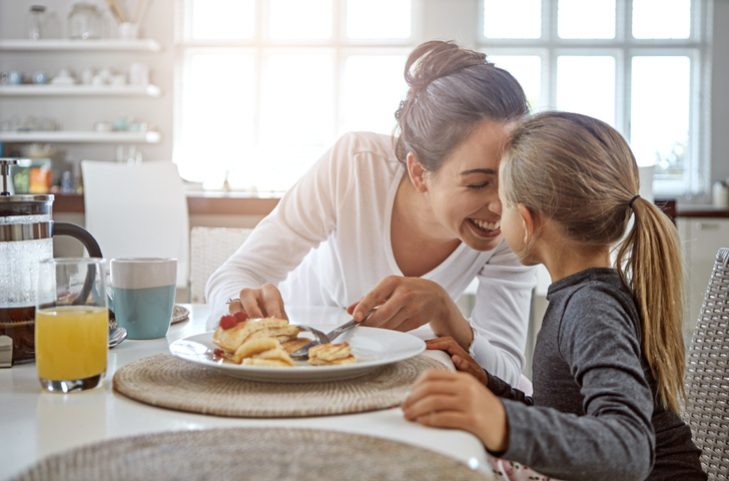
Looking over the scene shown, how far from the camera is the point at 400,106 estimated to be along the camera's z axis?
157cm

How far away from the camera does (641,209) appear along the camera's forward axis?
93 cm

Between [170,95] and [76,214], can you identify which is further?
[170,95]

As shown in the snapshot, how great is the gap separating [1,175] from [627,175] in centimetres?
90

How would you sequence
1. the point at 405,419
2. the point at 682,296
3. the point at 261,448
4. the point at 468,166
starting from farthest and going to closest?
the point at 468,166 > the point at 682,296 > the point at 405,419 > the point at 261,448

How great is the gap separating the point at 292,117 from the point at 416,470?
18.2 feet

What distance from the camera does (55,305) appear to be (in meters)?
0.68

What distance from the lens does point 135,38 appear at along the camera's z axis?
5500mm

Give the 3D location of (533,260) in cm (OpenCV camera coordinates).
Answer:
(28, 3, 110)

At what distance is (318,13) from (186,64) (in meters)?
1.27

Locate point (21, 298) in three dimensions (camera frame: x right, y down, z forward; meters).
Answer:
(-0.43, 0.07, 0.82)

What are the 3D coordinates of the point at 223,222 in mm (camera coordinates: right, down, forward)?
(-530, -66, 2455)

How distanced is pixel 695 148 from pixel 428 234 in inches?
194

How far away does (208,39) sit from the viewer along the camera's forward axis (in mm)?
5801

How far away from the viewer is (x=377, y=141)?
161 cm

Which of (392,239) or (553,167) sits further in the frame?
(392,239)

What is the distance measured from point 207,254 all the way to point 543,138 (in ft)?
3.83

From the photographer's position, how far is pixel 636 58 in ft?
18.5

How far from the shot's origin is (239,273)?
1369 millimetres

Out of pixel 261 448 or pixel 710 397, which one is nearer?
pixel 261 448

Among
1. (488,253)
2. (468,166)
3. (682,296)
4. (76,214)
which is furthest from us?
(76,214)

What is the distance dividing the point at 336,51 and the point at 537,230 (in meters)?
5.01

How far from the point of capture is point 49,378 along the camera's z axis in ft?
2.18
